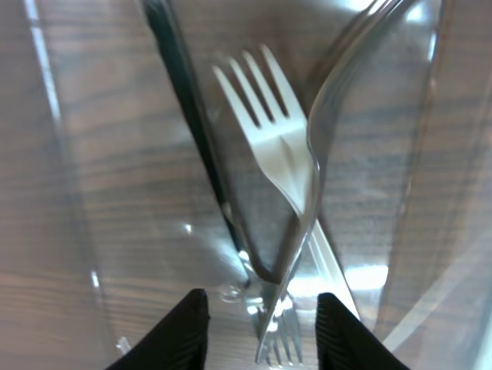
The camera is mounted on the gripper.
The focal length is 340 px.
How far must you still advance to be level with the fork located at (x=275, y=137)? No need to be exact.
7 cm.
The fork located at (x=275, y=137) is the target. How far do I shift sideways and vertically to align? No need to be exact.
1 cm right, 3 cm up.
